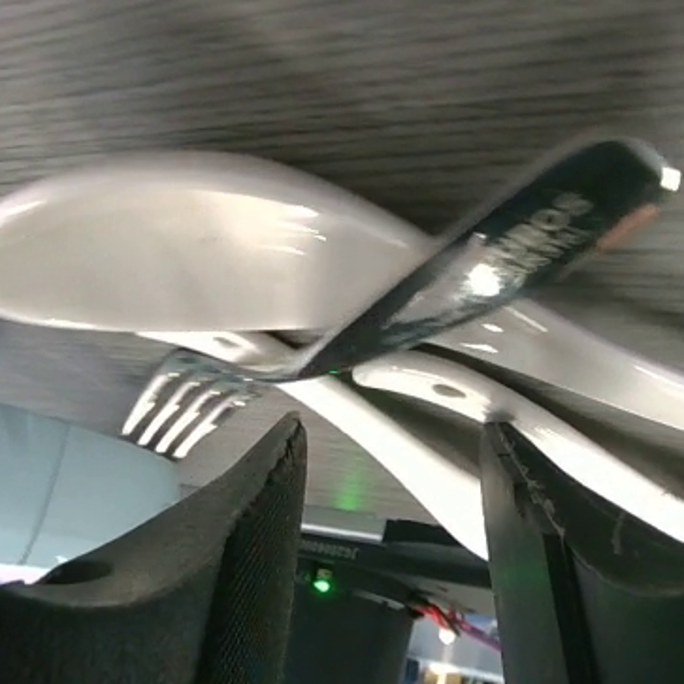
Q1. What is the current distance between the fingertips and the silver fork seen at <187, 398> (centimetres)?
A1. Around 7.1 cm

